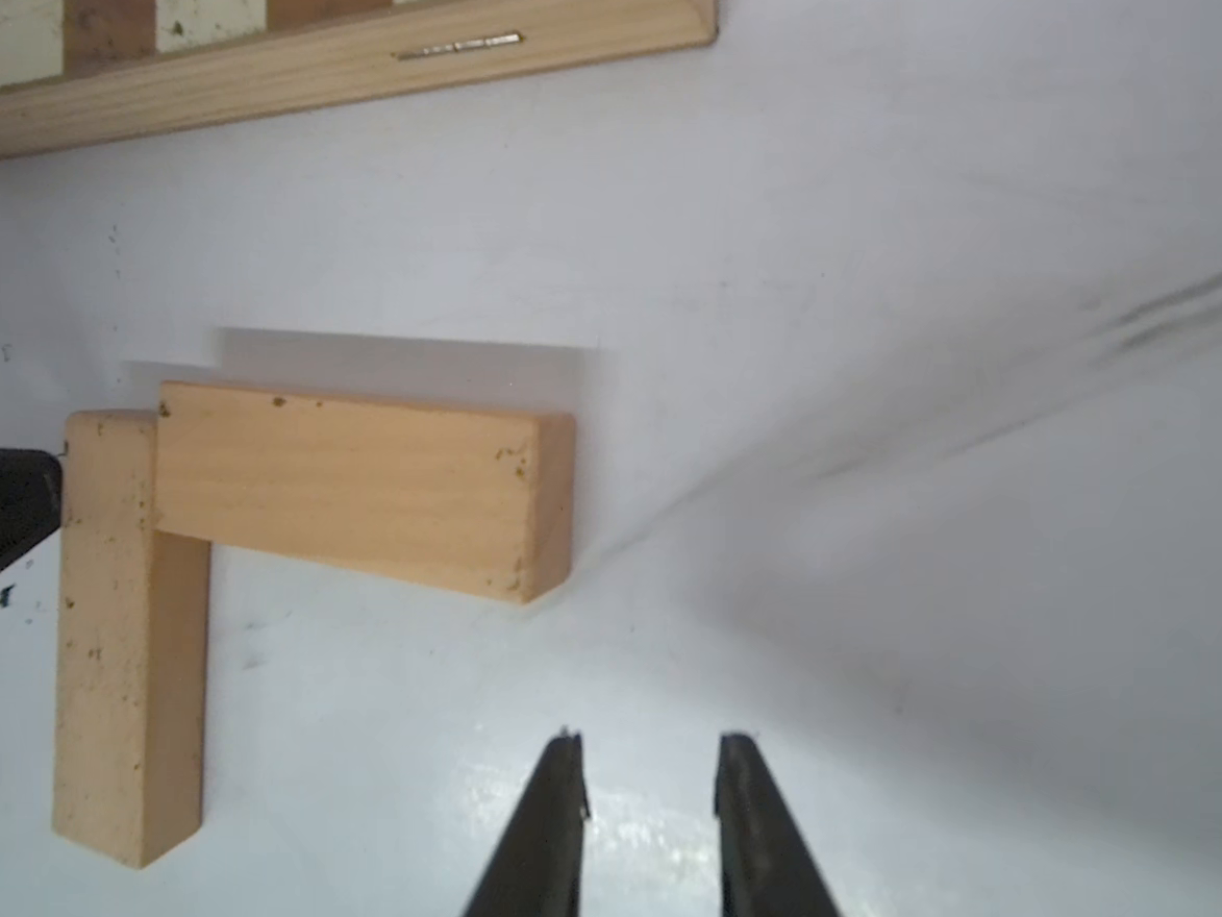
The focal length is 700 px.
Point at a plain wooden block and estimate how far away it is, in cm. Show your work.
Pixel: (427, 495)
Opposite edges: (358, 569), (372, 400)
Size in pixels = sqrt((372 - 358)**2 + (569 - 400)**2) = 170 px
Physical size ~ 2.8 cm
Distance from the camera = focal length * physical size / size in pixels = 700 * 2.8 / 170 = 11.5 cm
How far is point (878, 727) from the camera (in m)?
0.11
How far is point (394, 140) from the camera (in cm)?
14.1
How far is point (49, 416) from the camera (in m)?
0.18
